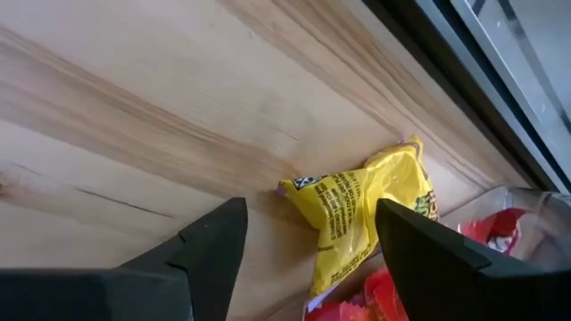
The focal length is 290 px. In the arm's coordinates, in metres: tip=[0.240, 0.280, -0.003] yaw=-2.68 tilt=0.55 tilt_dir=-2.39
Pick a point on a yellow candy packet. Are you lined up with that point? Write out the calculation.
Yellow candy packet: pixel (366, 209)
Where the gripper would land: (314, 213)
Gap right in the image ≈ 0.018 m
Gap up in the image ≈ 0.000 m
Image right, in the arm's axes = (cos(yaw), sin(yaw)) = (cos(-2.68), sin(-2.68)) = (-0.895, -0.445)
Image up, in the arm's axes = (-sin(yaw), cos(yaw)) = (0.445, -0.895)
Move = gap right * image right + gap up * image up = 0.018 * (-0.895, -0.445) + 0.000 * (0.445, -0.895) = (-0.016, -0.008) m
Target = tip + move = (0.240, 0.280) + (-0.016, -0.008) = (0.224, 0.272) m
Distance to move = sqrt((-0.016)^2 + (-0.008)^2) = 0.018 m
Lined up (within 0.02 m)? 0.018 < 0.02, so yes
